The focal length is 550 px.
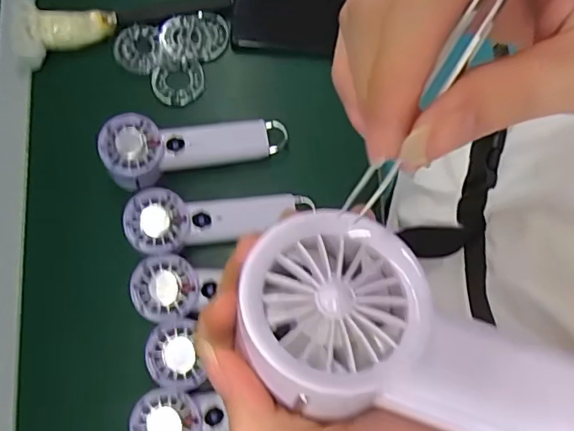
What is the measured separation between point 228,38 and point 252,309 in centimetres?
53.4

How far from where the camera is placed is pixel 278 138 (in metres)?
0.614

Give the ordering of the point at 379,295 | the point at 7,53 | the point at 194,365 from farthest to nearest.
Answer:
1. the point at 7,53
2. the point at 194,365
3. the point at 379,295

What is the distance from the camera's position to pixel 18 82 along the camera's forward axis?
63.0cm

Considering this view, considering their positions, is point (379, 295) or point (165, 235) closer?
point (379, 295)

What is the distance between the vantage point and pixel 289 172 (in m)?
0.753

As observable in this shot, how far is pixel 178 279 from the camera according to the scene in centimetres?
53.5

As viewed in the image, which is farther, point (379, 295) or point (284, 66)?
point (284, 66)

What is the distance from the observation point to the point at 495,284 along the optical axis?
322 mm

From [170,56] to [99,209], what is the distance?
278 millimetres

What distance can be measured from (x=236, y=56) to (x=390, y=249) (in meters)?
0.505

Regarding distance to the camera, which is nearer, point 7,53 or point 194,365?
point 194,365

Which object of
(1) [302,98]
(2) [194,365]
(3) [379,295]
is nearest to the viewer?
(3) [379,295]

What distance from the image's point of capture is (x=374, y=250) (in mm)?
191

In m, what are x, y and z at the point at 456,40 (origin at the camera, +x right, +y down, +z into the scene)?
(0.042, -0.044, 0.137)

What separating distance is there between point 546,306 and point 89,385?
707mm

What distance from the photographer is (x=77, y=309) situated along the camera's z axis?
2.663 ft

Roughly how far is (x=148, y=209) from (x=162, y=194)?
2.0cm

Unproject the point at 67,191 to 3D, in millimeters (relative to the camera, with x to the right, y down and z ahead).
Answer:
(-306, -33, 764)

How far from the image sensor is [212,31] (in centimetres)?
64.7

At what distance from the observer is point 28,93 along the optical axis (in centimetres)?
64.5

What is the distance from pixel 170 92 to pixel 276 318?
1.661ft

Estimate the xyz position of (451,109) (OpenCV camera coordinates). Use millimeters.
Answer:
(42, -27, 138)
